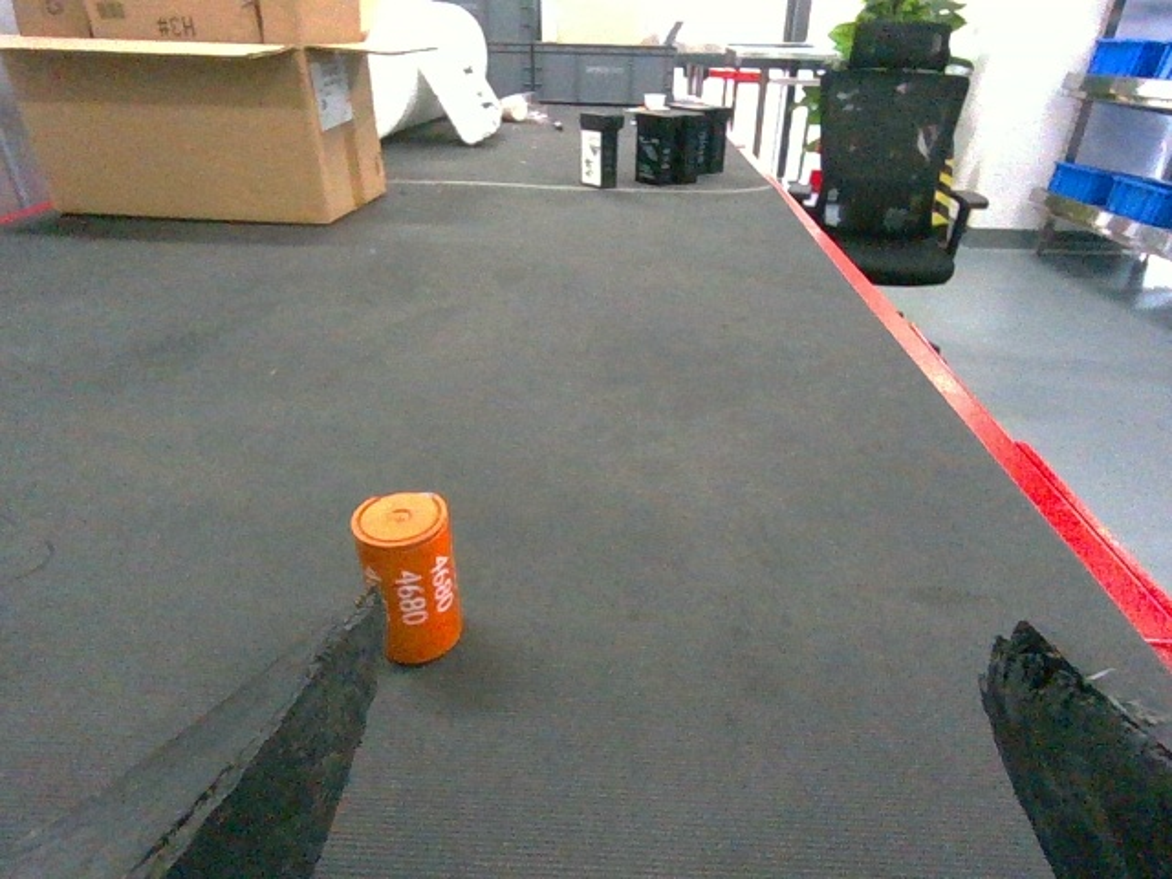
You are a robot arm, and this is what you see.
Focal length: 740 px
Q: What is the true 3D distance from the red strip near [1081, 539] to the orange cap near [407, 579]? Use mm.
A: 433 mm
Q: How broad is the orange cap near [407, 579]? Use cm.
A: 3.9 cm
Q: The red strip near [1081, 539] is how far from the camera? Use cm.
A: 48.5 cm
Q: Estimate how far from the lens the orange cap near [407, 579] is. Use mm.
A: 342 mm
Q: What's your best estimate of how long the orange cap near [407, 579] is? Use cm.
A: 8.8 cm
